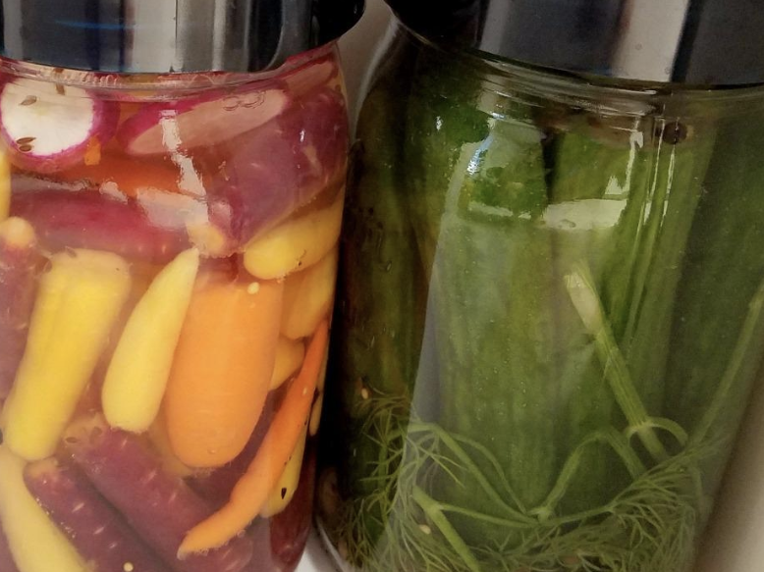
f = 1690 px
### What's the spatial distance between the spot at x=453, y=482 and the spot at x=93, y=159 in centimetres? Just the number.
12.1

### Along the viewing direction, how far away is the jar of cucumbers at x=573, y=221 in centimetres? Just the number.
36.8

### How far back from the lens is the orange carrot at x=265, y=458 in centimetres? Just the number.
40.3

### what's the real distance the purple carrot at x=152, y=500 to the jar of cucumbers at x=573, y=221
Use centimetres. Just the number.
11.5

